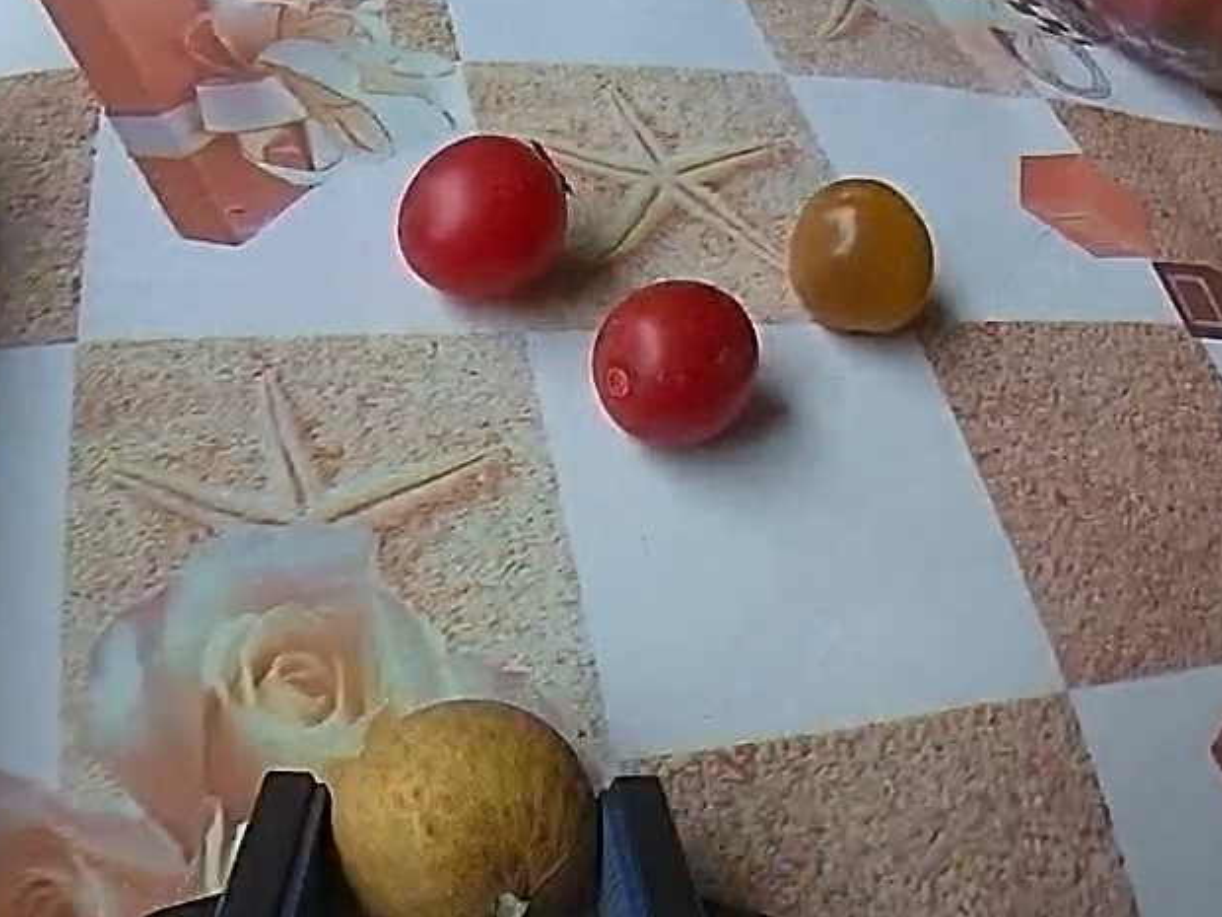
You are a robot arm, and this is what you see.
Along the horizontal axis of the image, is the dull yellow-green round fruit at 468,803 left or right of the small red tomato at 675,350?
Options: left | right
left
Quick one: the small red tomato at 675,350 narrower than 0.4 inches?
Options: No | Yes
No
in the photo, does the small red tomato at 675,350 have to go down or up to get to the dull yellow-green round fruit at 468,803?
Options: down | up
down
